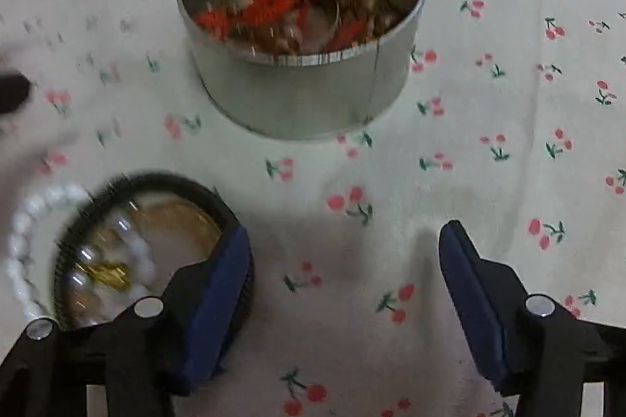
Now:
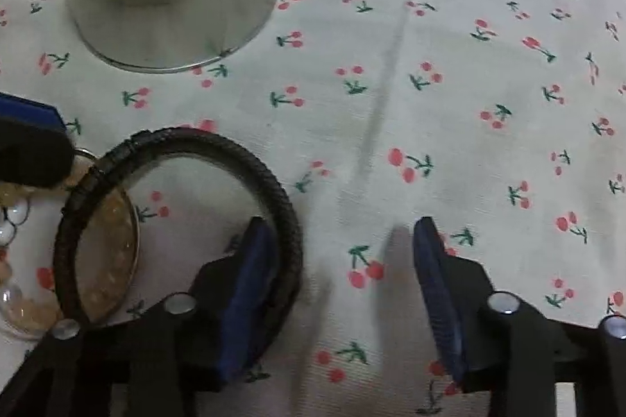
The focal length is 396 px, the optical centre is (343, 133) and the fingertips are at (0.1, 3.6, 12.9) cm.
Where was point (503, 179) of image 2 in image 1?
[622, 242]
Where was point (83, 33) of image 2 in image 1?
[212, 94]
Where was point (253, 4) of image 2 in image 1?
[395, 72]
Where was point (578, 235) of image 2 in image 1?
out of view
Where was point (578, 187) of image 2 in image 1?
out of view
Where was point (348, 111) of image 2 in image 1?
[494, 184]
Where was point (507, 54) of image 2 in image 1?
out of view
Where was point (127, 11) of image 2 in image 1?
[267, 80]
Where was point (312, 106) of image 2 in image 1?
[461, 179]
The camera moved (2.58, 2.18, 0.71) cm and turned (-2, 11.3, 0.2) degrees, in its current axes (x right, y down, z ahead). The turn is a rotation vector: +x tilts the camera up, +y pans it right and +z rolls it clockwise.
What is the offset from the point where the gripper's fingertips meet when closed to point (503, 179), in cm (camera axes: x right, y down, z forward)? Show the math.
Match in image 1: (622, 242)
Lens distortion: too large to triangulate
Depth by eye ≈ 14.2 cm
Right of the camera ≈ 6.1 cm
Down from the camera ≈ 1.8 cm
From the fingertips = (right, down, depth) − fingertips = (6.1, 1.8, 14.2) − (0.1, 3.6, 12.9) = (6.0, -1.8, 1.3) cm
If I closed now, would that point be between the fingertips? no
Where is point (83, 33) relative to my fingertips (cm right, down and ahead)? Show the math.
Match in image 1: (212, 94)
Lens distortion: too large to triangulate
Depth by eye ≈ 13.4 cm
Right of the camera ≈ -10.8 cm
Down from the camera ≈ -4.1 cm
From the fingertips = (right, down, depth) − fingertips = (-10.8, -4.1, 13.4) − (0.1, 3.6, 12.9) = (-10.9, -7.7, 0.5) cm
If I closed now, would that point be between the fingertips? no
